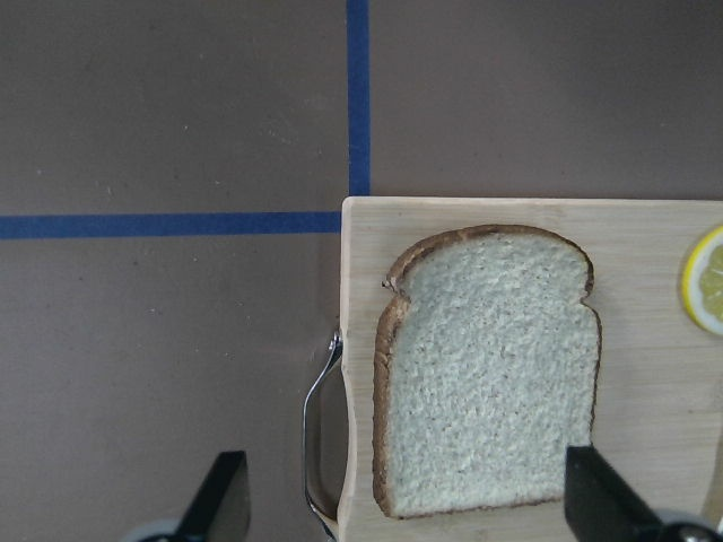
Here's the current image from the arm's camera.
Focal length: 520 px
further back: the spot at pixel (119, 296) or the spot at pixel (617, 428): spot at pixel (617, 428)
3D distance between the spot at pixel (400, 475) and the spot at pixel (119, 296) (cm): 15
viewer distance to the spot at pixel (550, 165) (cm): 25
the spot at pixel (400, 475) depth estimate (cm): 24
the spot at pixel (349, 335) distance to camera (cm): 24
